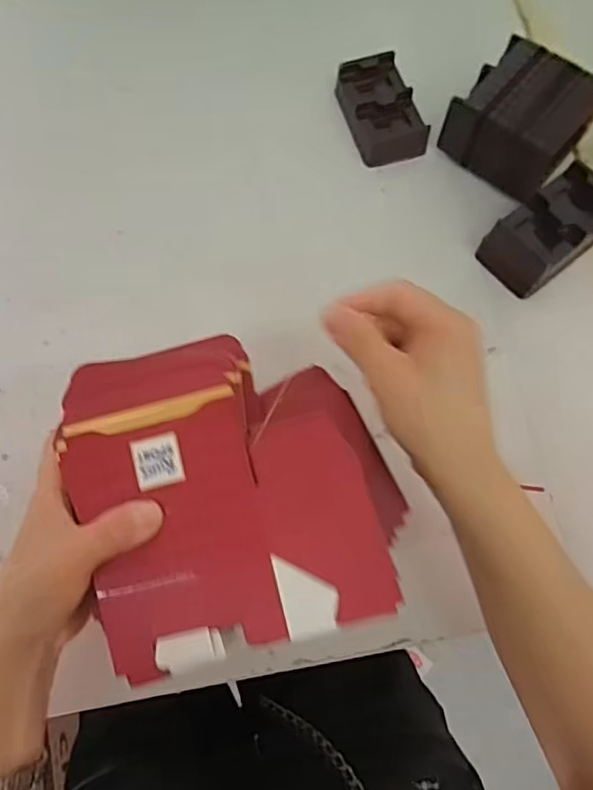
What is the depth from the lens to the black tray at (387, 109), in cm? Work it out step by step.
Edge pixels: (360, 59), (402, 162)
Physical size parallel to the image plane ≈ 9.6 cm
Size in pixels = sqrt((402 - 360)^2 + (162 - 59)^2) = 111 px
Focal length ≈ 590 px
Distance from the camera = focal length * physical size / size in pixels = 590 * 9.6 / 111 = 51.0 cm
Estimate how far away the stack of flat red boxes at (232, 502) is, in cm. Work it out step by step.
Edge pixels: (94, 586), (405, 498)
Physical size parallel to the image plane ≈ 18.1 cm
Size in pixels = sqrt((405 - 94)^2 + (586 - 498)^2) = 323 px
Distance from the camera = focal length * physical size / size in pixels = 590 * 18.1 / 323 = 33.1 cm
